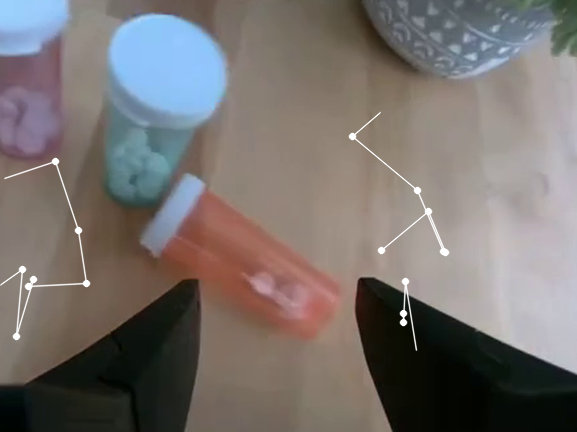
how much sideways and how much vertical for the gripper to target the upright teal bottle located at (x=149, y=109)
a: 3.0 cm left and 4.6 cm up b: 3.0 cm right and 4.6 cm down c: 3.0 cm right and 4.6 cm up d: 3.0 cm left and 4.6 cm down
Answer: a
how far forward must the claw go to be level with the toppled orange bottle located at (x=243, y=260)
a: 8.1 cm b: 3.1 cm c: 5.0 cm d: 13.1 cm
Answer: b
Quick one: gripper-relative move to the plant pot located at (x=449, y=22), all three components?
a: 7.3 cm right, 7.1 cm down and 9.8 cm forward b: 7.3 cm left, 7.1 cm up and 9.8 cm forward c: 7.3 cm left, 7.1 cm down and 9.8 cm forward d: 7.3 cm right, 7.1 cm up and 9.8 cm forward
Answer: d
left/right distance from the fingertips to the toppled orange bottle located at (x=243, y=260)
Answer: 1.1 cm left.
